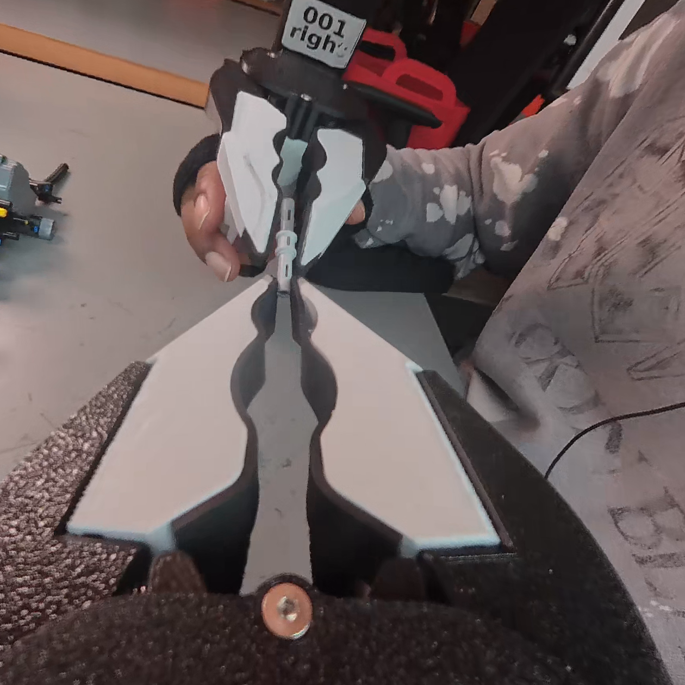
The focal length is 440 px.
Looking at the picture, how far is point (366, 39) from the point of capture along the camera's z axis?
1232 mm

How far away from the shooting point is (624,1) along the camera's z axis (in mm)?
618

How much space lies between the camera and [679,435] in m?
0.215

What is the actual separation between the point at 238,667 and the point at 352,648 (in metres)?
0.013

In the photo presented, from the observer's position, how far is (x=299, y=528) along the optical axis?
0.693ft

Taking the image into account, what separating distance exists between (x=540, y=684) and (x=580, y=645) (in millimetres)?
11

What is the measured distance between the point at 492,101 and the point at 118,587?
3.828 feet

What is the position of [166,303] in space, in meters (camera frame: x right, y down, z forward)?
(-0.125, -0.028, 0.289)

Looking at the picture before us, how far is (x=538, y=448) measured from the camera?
0.254 metres

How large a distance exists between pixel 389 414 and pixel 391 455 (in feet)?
0.033

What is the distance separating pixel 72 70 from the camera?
0.545 meters

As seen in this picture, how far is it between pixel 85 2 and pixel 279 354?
0.885m

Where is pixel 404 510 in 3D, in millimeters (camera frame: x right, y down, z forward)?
(8, 26, 70)

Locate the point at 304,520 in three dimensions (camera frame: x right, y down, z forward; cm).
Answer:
(-2.1, 8.6, 21.5)

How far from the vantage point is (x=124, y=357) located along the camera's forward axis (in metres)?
0.241

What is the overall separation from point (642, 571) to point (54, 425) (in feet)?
0.884

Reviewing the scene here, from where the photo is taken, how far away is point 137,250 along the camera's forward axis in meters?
0.318

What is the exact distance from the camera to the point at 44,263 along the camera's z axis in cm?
27.1
